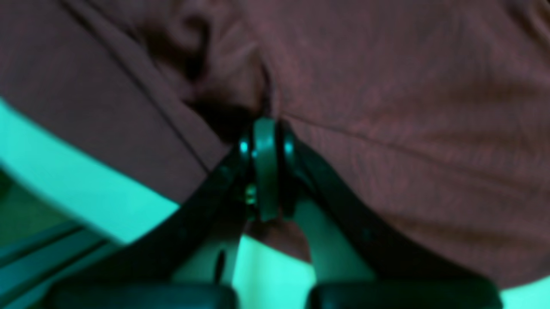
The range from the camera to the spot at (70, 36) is 0.13 meters.
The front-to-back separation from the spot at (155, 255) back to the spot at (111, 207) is 0.09 meters.
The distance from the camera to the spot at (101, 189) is 0.13 meters.
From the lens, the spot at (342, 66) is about 0.13 meters away.
